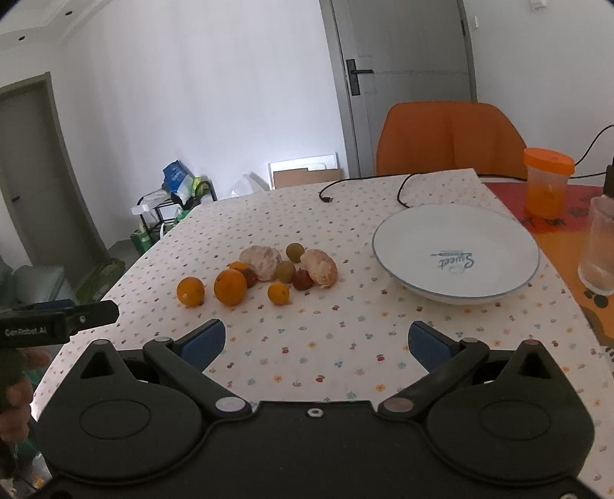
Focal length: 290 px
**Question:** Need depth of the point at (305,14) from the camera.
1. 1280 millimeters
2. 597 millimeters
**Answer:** 1. 1280 millimeters

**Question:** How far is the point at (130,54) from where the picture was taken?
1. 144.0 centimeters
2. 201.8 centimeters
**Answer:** 1. 144.0 centimeters

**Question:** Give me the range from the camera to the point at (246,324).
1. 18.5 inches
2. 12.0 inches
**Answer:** 2. 12.0 inches

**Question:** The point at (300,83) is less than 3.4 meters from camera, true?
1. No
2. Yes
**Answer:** 2. Yes

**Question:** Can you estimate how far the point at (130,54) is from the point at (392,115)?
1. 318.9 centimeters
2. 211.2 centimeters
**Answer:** 2. 211.2 centimeters

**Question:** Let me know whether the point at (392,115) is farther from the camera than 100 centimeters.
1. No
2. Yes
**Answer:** 1. No

